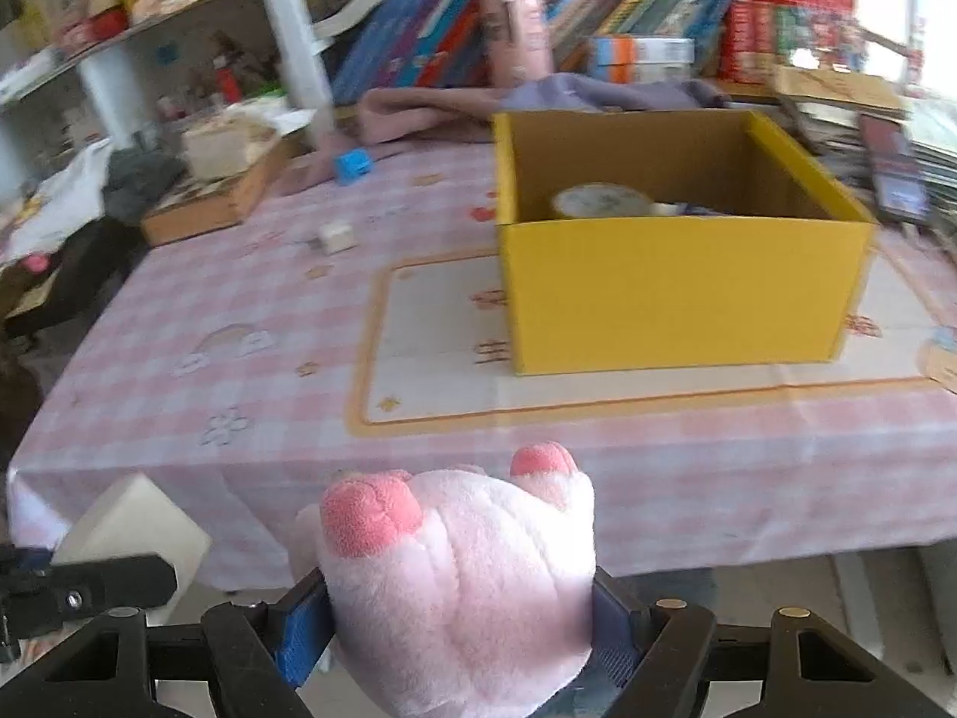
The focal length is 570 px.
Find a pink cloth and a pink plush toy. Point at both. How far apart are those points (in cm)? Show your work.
Pink cloth: at (242, 428), depth ≈ 39.7 cm
Pink plush toy: at (460, 575), depth ≈ 11.2 cm
Difference across the image ≈ 16.3 cm
Depth difference = 39.7 − 11.2 = 28.5 cm
Straight-line distance = √(difference across the image² + depth difference²) = √(16.3² + 28.5²) = 32.8 cm
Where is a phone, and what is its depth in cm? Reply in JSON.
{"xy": [900, 190], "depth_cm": 43.9}
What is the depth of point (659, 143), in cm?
43.1
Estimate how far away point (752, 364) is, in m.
0.36
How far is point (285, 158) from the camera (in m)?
0.74
